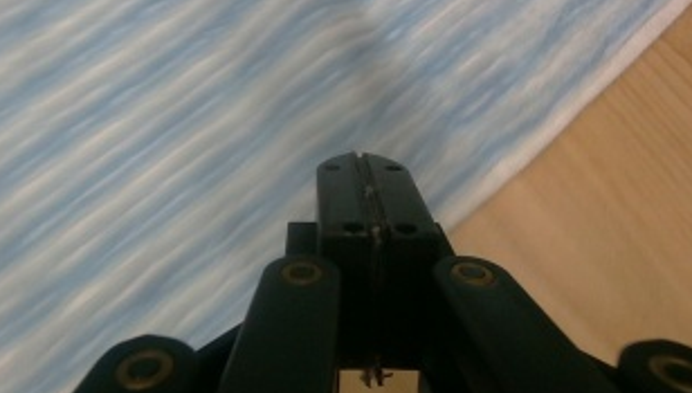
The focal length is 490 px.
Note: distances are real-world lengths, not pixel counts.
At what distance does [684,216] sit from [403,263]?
161mm

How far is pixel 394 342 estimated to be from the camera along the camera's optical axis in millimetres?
83

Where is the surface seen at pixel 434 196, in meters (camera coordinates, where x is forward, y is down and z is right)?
(0.172, 0.000, 0.030)

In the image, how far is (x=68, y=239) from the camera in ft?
0.48

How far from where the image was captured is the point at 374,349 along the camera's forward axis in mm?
83

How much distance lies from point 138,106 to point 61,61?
29 millimetres

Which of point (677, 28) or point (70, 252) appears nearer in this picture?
point (70, 252)

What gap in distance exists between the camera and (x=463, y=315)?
0.07 metres

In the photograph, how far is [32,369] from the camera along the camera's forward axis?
0.14 metres

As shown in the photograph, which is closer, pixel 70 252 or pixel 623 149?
pixel 70 252

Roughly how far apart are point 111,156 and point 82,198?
1.6cm

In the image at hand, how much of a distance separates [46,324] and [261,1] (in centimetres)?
12.5

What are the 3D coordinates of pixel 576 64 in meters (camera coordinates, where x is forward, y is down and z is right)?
(0.189, -0.050, 0.087)

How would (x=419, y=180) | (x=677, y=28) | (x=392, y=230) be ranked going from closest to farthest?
1. (x=392, y=230)
2. (x=419, y=180)
3. (x=677, y=28)

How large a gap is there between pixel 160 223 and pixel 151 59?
0.179 feet

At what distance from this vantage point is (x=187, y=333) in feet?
0.49

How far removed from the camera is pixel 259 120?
162mm

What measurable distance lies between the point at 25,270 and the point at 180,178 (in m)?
0.05

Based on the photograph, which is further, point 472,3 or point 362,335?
point 472,3

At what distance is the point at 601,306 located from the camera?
0.593 feet

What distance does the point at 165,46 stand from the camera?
157 mm

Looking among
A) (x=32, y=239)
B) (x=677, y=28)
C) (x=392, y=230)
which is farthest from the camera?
(x=677, y=28)

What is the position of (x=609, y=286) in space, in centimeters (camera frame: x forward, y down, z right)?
(18.2, 3.2, 9.4)
